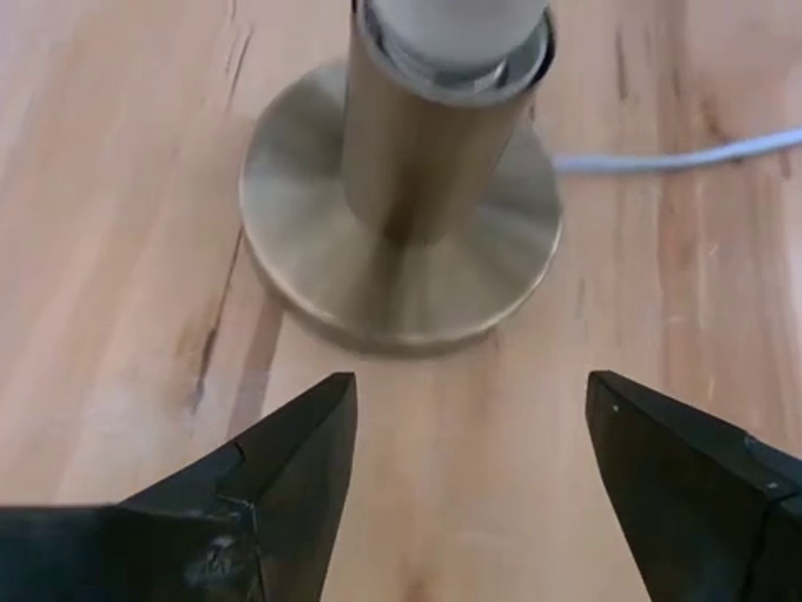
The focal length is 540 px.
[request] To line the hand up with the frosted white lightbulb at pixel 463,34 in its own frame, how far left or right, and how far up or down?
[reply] 0.3 centimeters to the left / 6.9 centimeters up
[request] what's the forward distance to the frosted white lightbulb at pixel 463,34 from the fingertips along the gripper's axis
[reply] 1.6 centimeters
